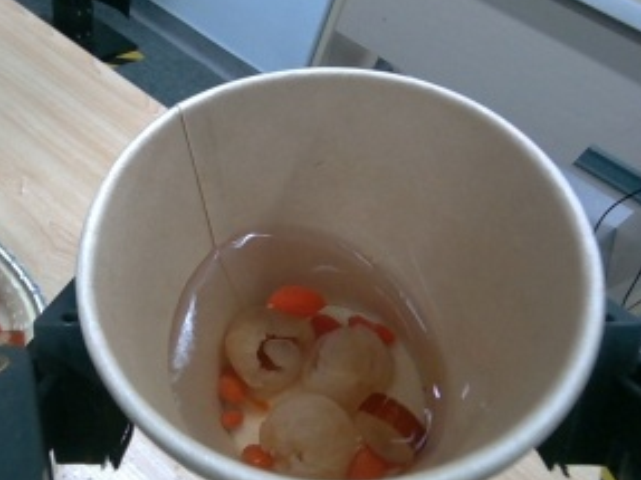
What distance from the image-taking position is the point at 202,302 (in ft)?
0.376

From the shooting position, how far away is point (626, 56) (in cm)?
112.4

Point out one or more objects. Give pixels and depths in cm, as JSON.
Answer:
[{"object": "paper cup", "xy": [336, 289], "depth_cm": 13.5}]

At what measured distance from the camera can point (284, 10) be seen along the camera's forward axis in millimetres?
1462

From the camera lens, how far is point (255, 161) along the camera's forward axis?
0.105m

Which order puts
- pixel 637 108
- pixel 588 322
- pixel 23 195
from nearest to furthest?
pixel 588 322, pixel 23 195, pixel 637 108

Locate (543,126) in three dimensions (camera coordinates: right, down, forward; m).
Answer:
(0.562, -0.290, 1.286)

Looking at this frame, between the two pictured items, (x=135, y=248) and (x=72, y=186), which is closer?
(x=135, y=248)

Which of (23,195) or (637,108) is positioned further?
(637,108)

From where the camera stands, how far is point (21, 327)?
18.1 cm

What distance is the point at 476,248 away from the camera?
0.098 m

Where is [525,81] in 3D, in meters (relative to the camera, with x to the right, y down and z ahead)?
(0.505, -0.394, 1.250)

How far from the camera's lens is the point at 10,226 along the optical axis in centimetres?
34.2

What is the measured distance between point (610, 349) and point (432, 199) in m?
0.044

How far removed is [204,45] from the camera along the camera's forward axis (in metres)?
1.653

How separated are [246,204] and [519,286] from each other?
60 mm

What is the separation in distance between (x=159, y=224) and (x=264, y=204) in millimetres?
33

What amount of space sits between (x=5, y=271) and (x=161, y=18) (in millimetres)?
1761
